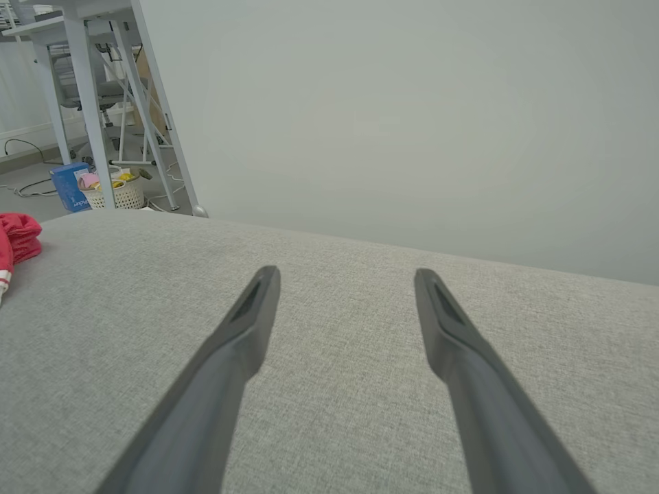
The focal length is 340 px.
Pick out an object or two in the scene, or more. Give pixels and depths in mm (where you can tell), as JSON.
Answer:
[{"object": "blue box", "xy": [66, 186], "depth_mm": 1535}, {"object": "woven basket", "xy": [120, 191]}]

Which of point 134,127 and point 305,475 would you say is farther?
point 134,127

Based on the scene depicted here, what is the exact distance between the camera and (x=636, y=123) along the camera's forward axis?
0.363 m

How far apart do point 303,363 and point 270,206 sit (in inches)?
20.61

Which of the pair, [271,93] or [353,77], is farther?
[271,93]

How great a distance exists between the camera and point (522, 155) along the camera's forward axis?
17.15 inches

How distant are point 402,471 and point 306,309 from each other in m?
0.130

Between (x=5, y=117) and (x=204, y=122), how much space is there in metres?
2.881

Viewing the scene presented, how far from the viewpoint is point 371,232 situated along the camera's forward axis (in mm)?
606

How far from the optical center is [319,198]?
2.064 ft

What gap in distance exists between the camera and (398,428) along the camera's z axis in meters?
0.173

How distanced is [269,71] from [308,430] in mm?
549

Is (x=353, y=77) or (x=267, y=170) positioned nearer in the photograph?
(x=353, y=77)

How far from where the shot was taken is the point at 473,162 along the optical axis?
468 mm

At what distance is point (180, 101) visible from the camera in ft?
2.242

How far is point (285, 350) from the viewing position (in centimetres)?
22.5

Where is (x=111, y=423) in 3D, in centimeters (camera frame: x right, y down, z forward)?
(-12.3, 9.9, 18.8)

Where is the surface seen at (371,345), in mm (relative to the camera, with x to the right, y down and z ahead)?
(28, 66, 225)
